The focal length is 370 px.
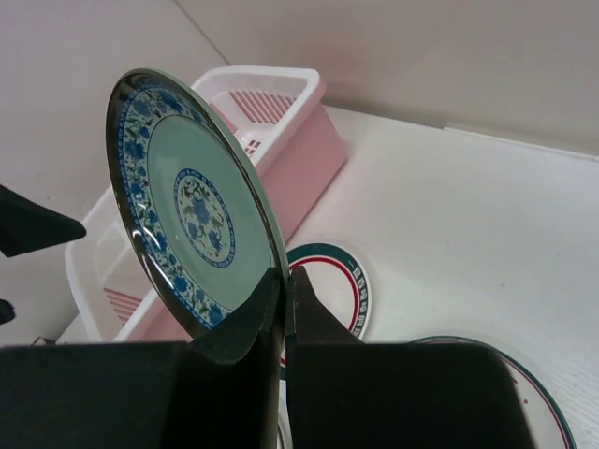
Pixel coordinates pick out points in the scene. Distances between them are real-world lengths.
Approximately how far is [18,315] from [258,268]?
842 mm

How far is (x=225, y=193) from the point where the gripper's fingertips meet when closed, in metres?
0.046

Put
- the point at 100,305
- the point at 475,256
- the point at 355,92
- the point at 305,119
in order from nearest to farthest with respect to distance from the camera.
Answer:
the point at 475,256, the point at 305,119, the point at 100,305, the point at 355,92

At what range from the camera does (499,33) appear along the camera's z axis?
0.332m

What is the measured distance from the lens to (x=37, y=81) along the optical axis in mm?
640

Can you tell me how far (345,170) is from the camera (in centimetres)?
55.7

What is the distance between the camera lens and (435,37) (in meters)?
0.386

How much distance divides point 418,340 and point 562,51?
28.7cm

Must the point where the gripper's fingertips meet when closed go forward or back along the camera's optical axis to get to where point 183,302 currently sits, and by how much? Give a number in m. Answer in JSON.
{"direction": "forward", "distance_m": 0.068}

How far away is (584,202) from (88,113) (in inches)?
31.28

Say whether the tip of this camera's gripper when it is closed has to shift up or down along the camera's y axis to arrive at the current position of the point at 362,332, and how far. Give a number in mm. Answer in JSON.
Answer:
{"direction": "down", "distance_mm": 96}

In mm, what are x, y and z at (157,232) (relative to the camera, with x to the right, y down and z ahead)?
(-84, 3, 216)

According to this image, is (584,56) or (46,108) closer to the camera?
(584,56)

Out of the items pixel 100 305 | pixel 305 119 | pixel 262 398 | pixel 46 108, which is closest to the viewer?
pixel 262 398

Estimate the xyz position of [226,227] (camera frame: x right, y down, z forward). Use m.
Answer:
(-0.035, 0.000, 0.173)

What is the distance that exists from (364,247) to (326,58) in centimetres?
29.7

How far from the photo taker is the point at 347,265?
460 mm

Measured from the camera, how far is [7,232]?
0.294 meters

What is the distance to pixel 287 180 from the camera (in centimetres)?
48.4

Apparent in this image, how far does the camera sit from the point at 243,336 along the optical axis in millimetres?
80

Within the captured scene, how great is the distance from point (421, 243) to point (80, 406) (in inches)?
17.03

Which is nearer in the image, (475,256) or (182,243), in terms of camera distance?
(182,243)

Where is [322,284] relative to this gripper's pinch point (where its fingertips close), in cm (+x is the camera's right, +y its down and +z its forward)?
(3.2, 5.5, 32.8)

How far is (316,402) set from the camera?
0.099 feet

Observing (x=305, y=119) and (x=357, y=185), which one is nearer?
(x=305, y=119)

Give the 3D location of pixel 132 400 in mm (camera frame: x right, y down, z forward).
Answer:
(-14, 14, 30)

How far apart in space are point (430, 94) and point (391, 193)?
0.135 meters
